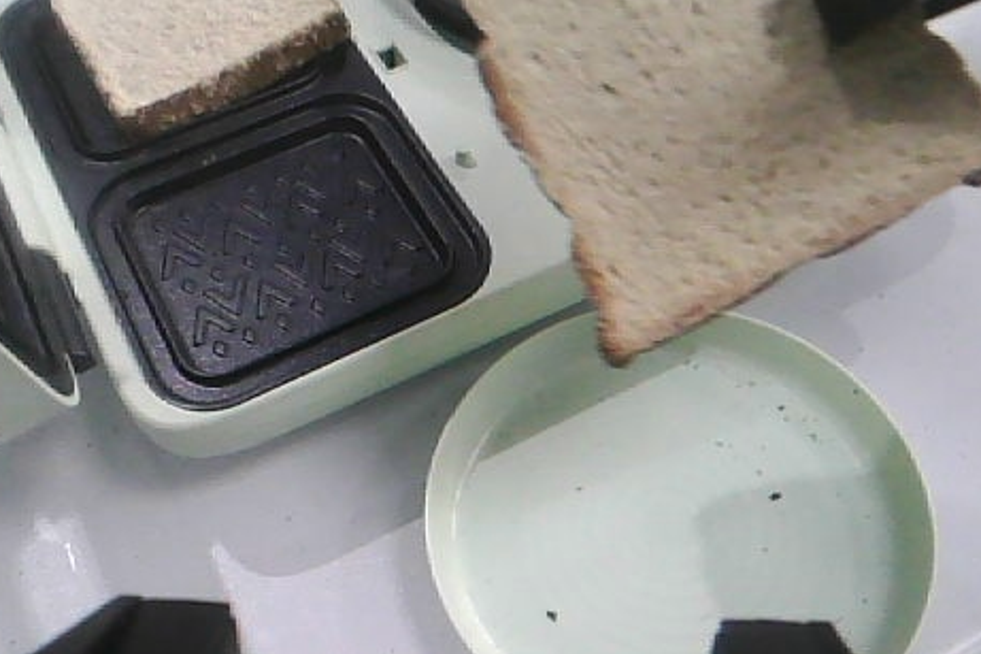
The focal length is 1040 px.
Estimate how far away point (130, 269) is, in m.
0.403
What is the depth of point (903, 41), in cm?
25.1
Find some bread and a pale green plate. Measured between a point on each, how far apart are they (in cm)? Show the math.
Bread: at (713, 148), depth ≈ 25.8 cm
Pale green plate: at (618, 510), depth ≈ 40.4 cm
Offset in the image plane ≈ 9.9 cm
Depth offset = 40.4 - 25.8 = 14.6 cm
Distance = √(offset in the image plane² + depth offset²) = √(9.9² + 14.6²) = 17.6 cm
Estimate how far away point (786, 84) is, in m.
0.256
